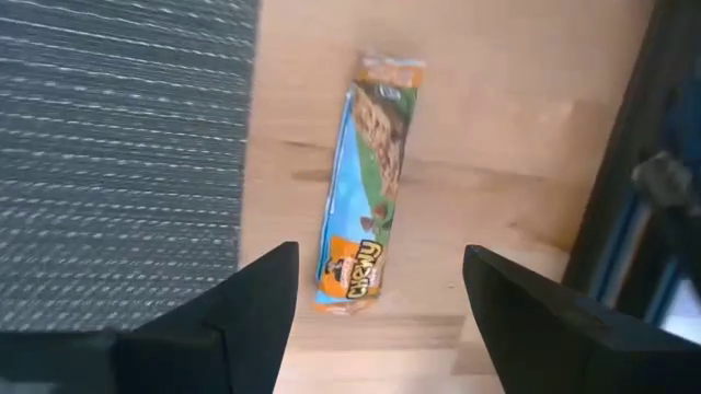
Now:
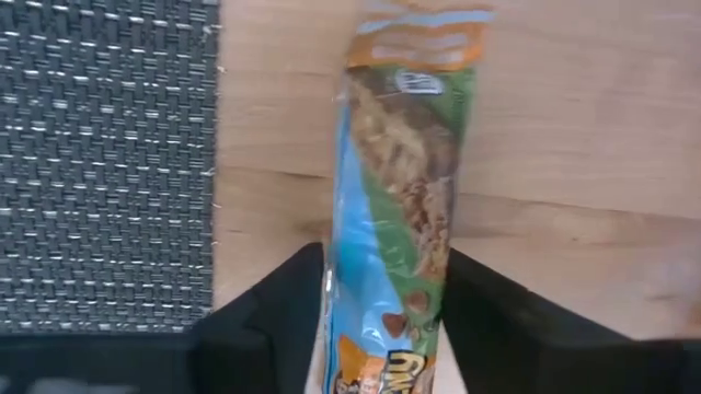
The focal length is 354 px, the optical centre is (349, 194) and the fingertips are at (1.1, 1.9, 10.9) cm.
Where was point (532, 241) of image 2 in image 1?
[436, 186]
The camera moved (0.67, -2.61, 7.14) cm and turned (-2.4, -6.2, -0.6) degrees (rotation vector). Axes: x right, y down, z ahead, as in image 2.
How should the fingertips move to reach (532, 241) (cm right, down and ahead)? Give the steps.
Match in image 1: (436, 186)
Lens distortion: small
Without the rotation = (436, 186) rotated by (2.4, 6.2, 0.6) degrees = (478, 172)
Disparity in y = 172 − 241 = -69 px
Pixels from centre = 172 − 194 = -22 px
Depth = (focal length × move down − pixels from centre × move ahead) / disparity = (354 × (-2.61) − (-22) × 7.14) / (-69) = (-923.94 − (-157.08)) / (-69) = -766.86 / (-69) = 11.1 cm
Right of the camera = (x − centre x) × depth / focal length = (532 − 349) × 11.1 / 354 = 5.7 cm
Down from the camera = (y − centre y) × depth / focal length = (241 − 194) × 11.1 / 354 = 1.5 cm
Offset = (right, down, depth) − fingertips = (5.7, 1.5, 11.1) − (1.1, 1.9, 10.9) = (4.6, -0.4, 0.2) cm
Between the fingers? maybe
